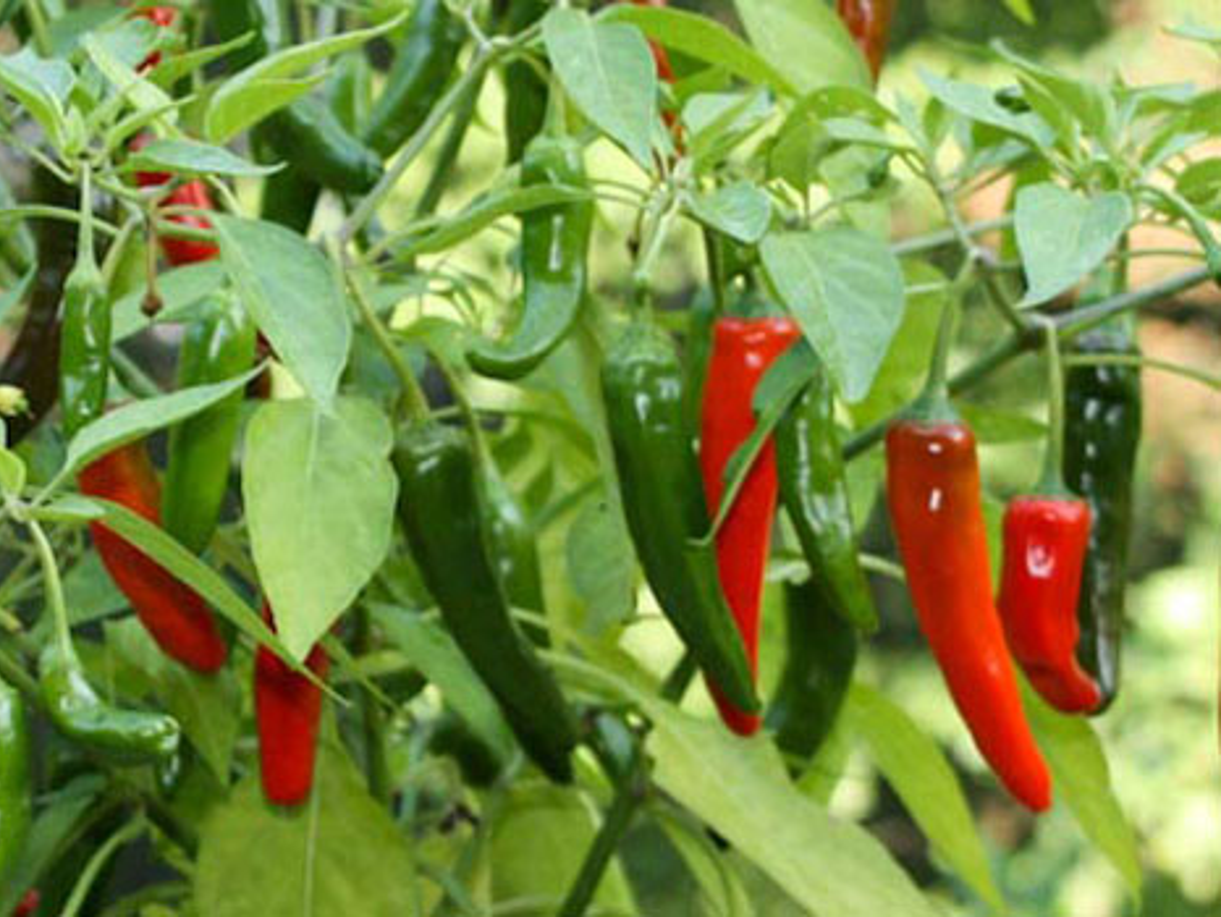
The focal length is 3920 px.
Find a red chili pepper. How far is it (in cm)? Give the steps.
Pixel: (758, 486)
Edge pixels: (737, 318), (742, 732)
Size in pixels = √((742 − 737)² + (732 − 318)²) = 414 px
Real size ≈ 8.4 cm
Distance = focal length × real size / size in pixels = 3920 × 8.4 / 414 = 79.5 cm
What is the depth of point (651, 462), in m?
0.76
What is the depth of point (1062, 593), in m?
0.82
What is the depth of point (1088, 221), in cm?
69.1
